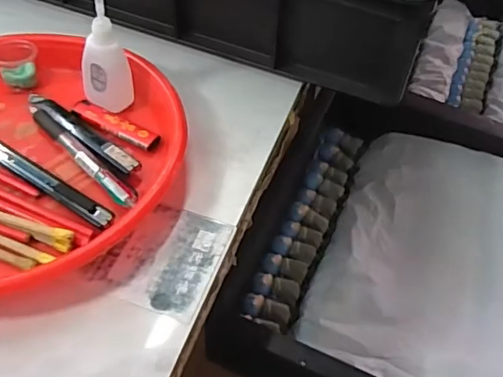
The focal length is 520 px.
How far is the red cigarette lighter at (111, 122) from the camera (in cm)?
43.8
